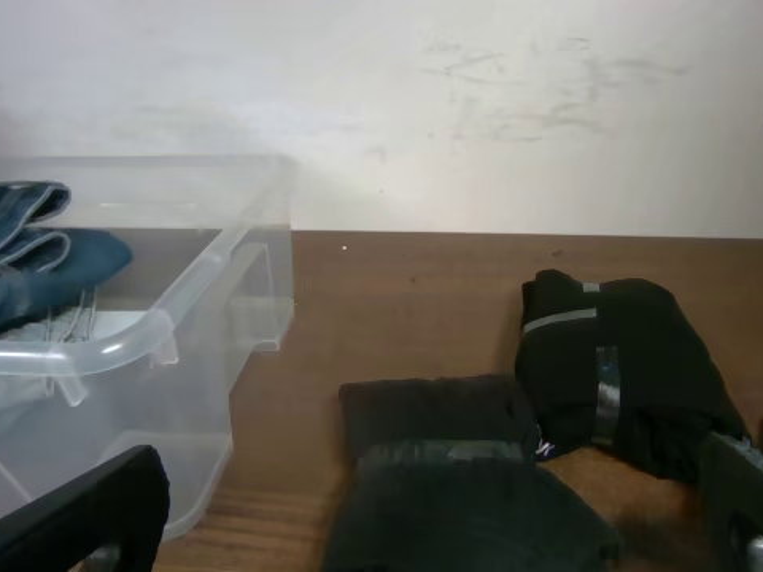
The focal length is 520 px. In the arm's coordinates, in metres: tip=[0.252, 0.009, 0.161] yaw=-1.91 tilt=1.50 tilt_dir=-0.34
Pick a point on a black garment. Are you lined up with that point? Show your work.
Black garment: at (671, 405)
Where the gripper would land if lowered vertically: below the picture
Offset right in the picture ≈ 0.148 m
Offset up in the picture ≈ 0.158 m
Picture right, in the arm's axes = (cos(yaw), sin(yaw)) = (cos(-1.91), sin(-1.91)) = (-0.333, -0.943)
Picture up, in the arm's axes = (-sin(yaw), cos(yaw)) = (0.943, -0.333)
Move = offset right × picture right + offset up × picture up = 0.148 × (-0.333, -0.943) + 0.158 × (0.943, -0.333) = (0.100, -0.192) m
Goal = tip + move = (0.252, 0.009) + (0.100, -0.192) = (0.352, -0.183) m
Length of the move = √(0.100² + (-0.192)²) = 0.216 m
Lined up (within 0.02 m)? 0.216 ≥ 0.02, so no
